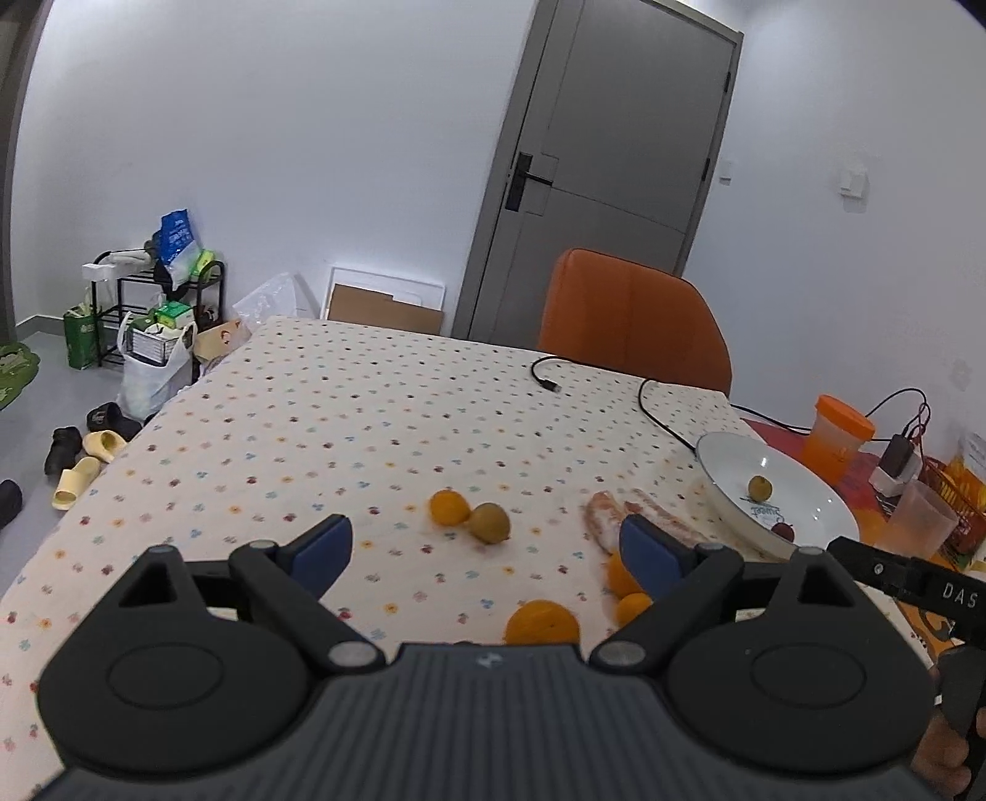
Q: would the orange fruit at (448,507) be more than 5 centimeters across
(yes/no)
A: No.
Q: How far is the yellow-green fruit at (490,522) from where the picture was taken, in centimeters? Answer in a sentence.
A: The camera sees the yellow-green fruit at (490,522) at a depth of 29.2 centimeters.
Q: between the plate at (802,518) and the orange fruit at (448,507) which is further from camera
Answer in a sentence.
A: Between the orange fruit at (448,507) and the plate at (802,518), the one that lies farther from the camera is the plate.
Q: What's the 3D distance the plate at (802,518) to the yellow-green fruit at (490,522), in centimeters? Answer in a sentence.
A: The segment joining the plate at (802,518) and the yellow-green fruit at (490,522) has a length of 36.5 centimeters.
